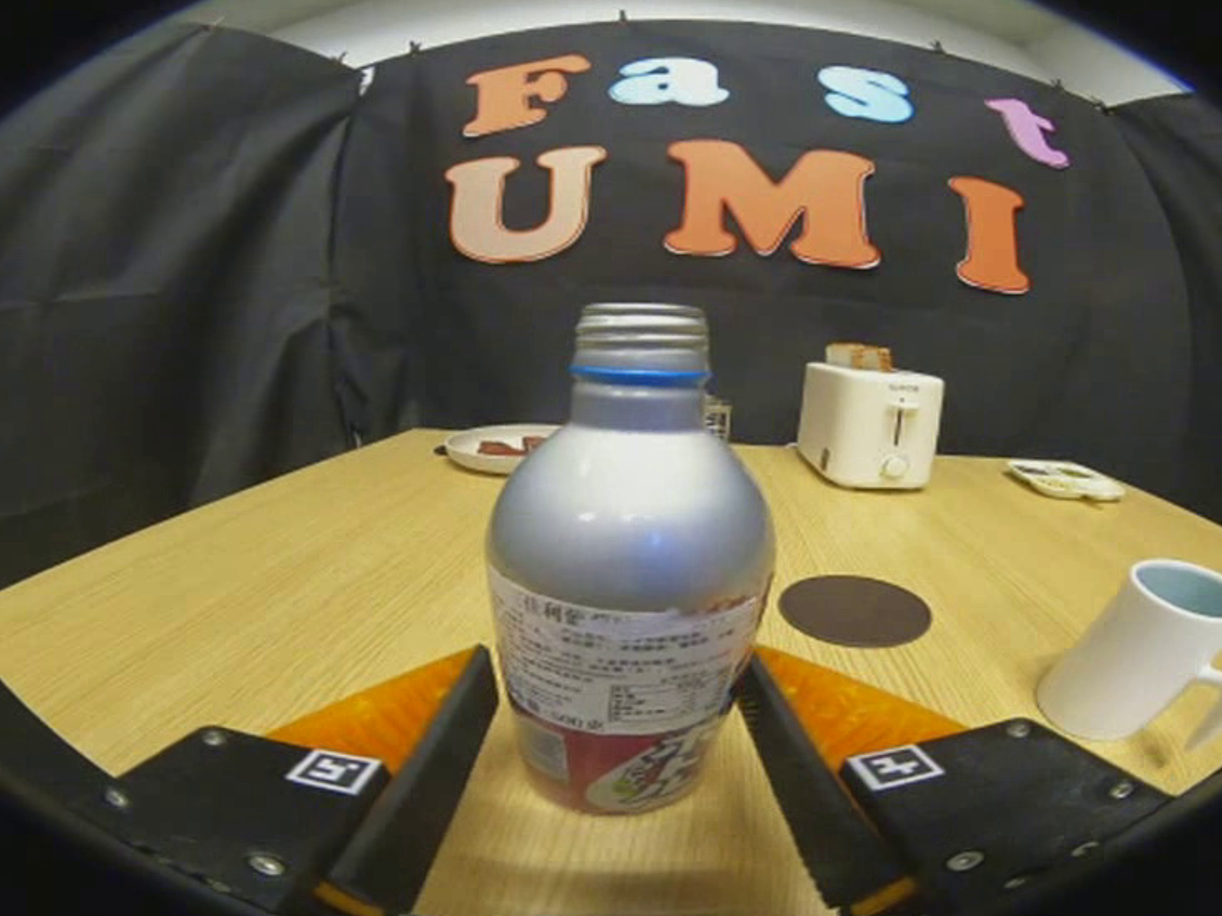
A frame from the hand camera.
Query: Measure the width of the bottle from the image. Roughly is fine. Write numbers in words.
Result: Seven centimetres.
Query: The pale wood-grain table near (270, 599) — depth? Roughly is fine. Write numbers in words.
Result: Thirty centimetres.
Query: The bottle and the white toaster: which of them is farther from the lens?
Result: The white toaster.
